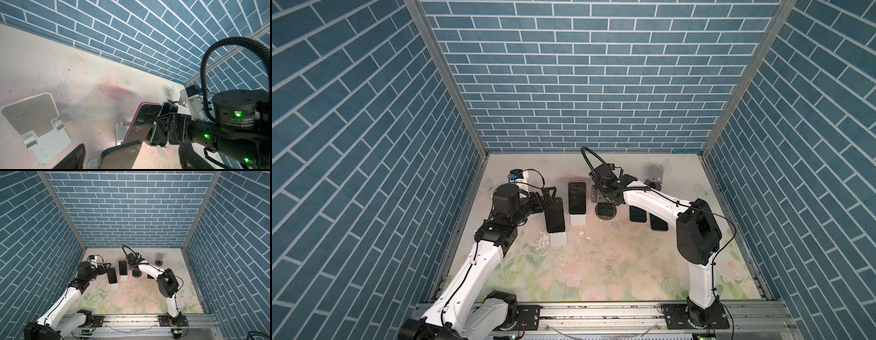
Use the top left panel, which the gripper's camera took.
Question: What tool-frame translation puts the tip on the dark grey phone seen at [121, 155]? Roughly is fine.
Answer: left: 2 centimeters, down: 6 centimeters and forward: 3 centimeters

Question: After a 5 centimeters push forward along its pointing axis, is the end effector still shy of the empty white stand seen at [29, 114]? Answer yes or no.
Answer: yes

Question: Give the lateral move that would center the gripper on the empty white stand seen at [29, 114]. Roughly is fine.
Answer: left: 18 centimeters

